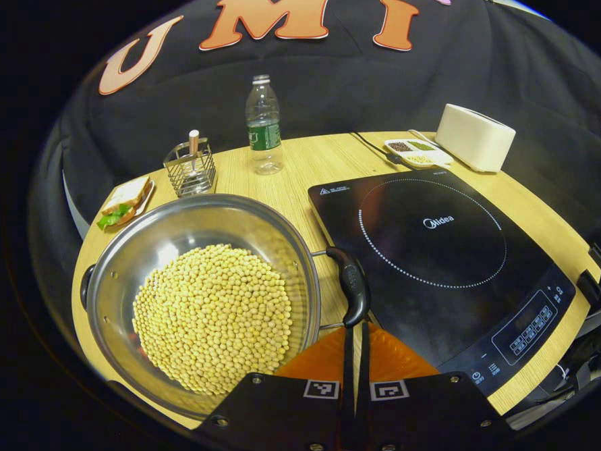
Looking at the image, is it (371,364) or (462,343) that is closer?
(371,364)

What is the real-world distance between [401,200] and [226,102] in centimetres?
55.2

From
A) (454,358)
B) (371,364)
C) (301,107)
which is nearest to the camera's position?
(371,364)

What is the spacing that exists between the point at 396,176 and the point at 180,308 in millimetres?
346

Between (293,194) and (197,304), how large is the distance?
0.794ft

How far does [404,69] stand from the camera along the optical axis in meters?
0.46

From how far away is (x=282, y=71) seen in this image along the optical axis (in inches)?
17.77

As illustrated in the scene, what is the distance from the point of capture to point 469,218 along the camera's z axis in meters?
0.21

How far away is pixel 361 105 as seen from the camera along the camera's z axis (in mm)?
568

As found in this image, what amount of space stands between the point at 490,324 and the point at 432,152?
46.6cm

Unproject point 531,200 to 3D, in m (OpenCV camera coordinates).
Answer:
(0.552, -0.071, 0.295)

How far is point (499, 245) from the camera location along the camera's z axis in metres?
0.18

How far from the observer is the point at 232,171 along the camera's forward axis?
0.44 metres

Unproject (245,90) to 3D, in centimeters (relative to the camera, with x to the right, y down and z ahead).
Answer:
(-18.1, -41.0, 47.6)

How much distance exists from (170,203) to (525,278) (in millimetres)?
442

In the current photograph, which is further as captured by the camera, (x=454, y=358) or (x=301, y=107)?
(x=301, y=107)

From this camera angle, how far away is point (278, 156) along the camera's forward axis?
1.323 ft

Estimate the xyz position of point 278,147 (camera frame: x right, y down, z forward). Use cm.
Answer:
(-4.8, -17.0, 39.7)

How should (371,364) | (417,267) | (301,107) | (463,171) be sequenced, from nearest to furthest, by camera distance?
(371,364) < (417,267) < (463,171) < (301,107)

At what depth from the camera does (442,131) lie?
0.45 m

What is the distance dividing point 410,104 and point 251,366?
859 mm

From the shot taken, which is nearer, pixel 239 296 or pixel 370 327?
pixel 370 327

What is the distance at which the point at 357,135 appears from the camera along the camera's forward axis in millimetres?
534
